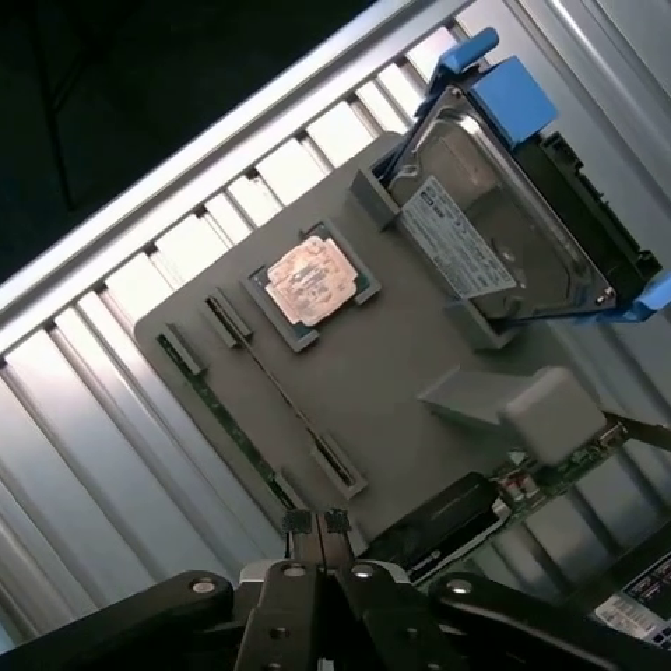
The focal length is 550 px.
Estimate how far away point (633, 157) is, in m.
0.347
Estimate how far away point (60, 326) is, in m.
0.348
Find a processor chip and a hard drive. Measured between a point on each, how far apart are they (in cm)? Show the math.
Processor chip: at (312, 280), depth ≈ 32.5 cm
Hard drive: at (516, 231), depth ≈ 21.3 cm
Offset across the image ≈ 7.3 cm
Depth offset = 32.5 - 21.3 = 11.2 cm
Total distance = sqrt(offset across the image^2 + depth offset^2) = sqrt(7.3^2 + 11.2^2) = 13.4 cm
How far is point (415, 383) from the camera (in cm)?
33.8
